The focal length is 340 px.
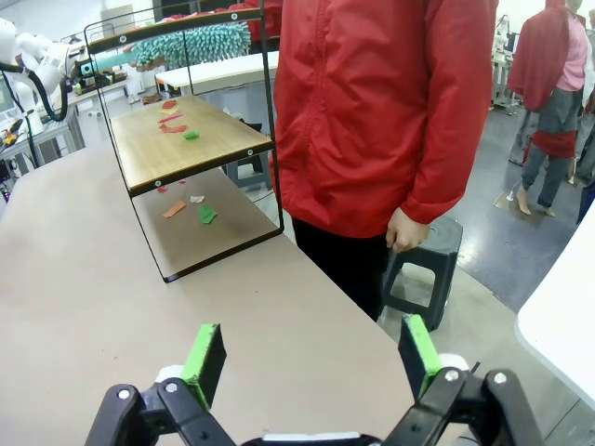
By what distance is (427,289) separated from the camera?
147.8cm

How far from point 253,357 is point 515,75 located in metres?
2.13

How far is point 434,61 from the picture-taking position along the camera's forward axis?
1.355 feet

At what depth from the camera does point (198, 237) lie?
0.55 meters

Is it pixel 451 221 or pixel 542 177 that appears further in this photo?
pixel 542 177

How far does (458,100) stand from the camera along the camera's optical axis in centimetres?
41.4

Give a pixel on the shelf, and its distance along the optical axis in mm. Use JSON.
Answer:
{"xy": [185, 144], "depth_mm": 462}

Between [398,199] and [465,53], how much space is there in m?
0.28

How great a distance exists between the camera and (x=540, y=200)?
6.201 ft

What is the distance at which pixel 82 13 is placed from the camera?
3.65 meters

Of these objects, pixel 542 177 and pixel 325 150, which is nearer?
pixel 325 150

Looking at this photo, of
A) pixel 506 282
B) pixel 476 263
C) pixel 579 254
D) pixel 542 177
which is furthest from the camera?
pixel 542 177

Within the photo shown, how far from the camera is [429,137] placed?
474 mm

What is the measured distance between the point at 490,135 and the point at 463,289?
2.44 m

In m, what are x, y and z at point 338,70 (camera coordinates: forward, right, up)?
(0.470, 0.064, 0.247)

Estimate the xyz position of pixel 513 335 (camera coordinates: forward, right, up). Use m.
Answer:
(1.211, 0.955, -0.464)

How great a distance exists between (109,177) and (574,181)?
3398 millimetres

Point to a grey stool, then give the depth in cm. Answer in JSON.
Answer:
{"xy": [423, 260], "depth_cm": 119.3}

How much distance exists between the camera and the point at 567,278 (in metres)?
0.42
